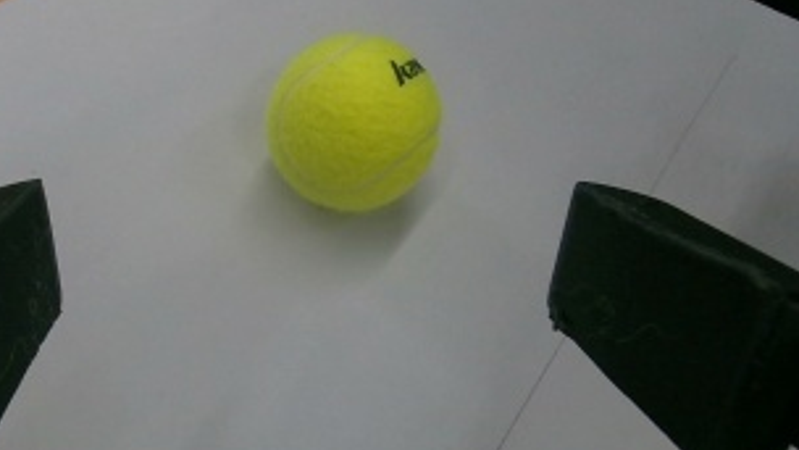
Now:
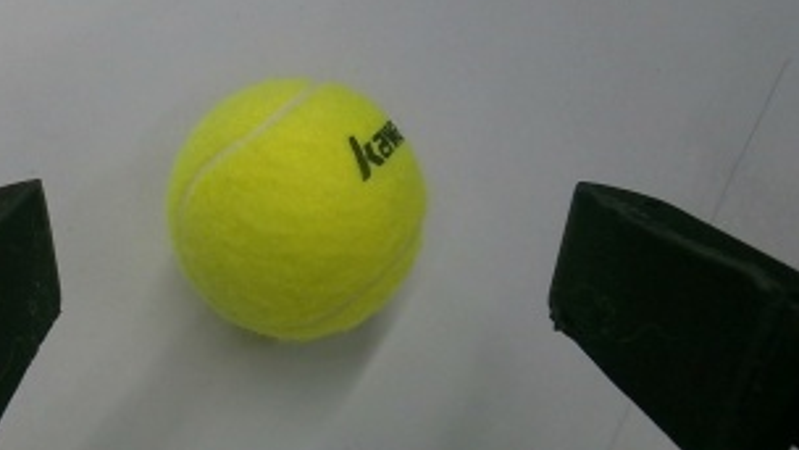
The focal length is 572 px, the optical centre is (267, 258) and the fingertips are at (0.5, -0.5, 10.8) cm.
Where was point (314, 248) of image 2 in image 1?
[367, 125]
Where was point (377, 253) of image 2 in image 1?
[408, 133]
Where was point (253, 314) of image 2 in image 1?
[327, 176]
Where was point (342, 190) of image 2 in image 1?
[386, 91]
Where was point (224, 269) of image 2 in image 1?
[311, 144]
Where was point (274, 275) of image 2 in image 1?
[342, 142]
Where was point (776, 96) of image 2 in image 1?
[723, 80]
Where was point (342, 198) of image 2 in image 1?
[386, 96]
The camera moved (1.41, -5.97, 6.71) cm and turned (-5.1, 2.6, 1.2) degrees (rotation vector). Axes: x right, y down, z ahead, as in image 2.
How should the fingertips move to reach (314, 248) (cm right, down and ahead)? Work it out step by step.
Match in image 1: (367, 125)
Lens distortion: small
Without the rotation = (367, 125) rotated by (5.1, -2.6, -1.2) degrees = (339, 69)
Shift in y = 69 - 248 = -179 px
Pixels from centre = 69 - 258 = -189 px
Depth = (focal length * move down - pixels from centre * move ahead) / shift = (572 * (-5.97) - (-189) * 6.71) / (-179) = (-3414.84 - (-1268.19)) / (-179) = -2146.65 / (-179) = 12.0 cm
Right of the camera = (x - centre x) * depth / focal length = (314 - 267) * 12.0 / 572 = 1.0 cm
Down from the camera = (y - centre y) * depth / focal length = (248 - 258) * 12.0 / 572 = -0.2 cm
Offset = (right, down, depth) - fingertips = (1.0, -0.2, 12.0) - (0.5, -0.5, 10.8) = (0.5, 0.3, 1.2) cm
Between the fingers? maybe
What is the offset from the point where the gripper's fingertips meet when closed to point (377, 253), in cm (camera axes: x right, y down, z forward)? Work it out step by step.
Match in image 1: (408, 133)
Lens distortion: small
Without the rotation = (408, 133) rotated by (5.1, -2.6, -1.2) degrees = (381, 77)
Shift in y = 77 - 253 = -176 px
Pixels from centre = 77 - 258 = -181 px
Depth = (focal length * move down - pixels from centre * move ahead) / shift = (572 * (-5.97) - (-181) * 6.71) / (-176) = (-3414.84 - (-1214.51)) / (-176) = -2200.33 / (-176) = 12.5 cm
Right of the camera = (x - centre x) * depth / focal length = (377 - 267) * 12.5 / 572 = 2.4 cm
Down from the camera = (y - centre y) * depth / focal length = (253 - 258) * 12.5 / 572 = -0.1 cm
Offset = (right, down, depth) - fingertips = (2.4, -0.1, 12.5) - (0.5, -0.5, 10.8) = (1.9, 0.4, 1.7) cm
Between the fingers? no
